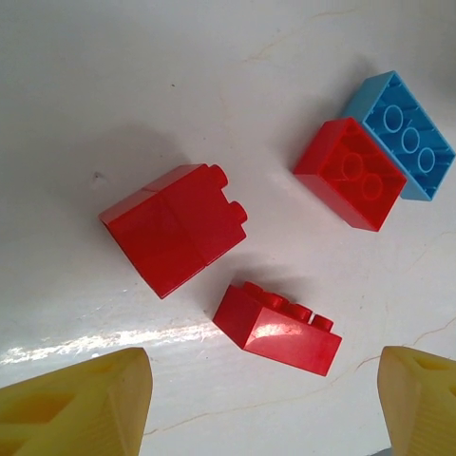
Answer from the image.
Should the gripper head left in the camera's view if it wants to get sideways closer to the blue lego @ column 383, row 104?
a. no
b. yes

a. no

Counting pixel columns from the left edge, does the small red lego @ column 271, row 327 sit in a lower-numbered column than the blue lego @ column 383, row 104?
a. yes
b. no

a. yes

In pixel coordinates where y counts downward from the top row, which of the small red lego @ column 271, row 327 or the blue lego @ column 383, row 104 has the smaller y value?
a. the small red lego
b. the blue lego

b. the blue lego

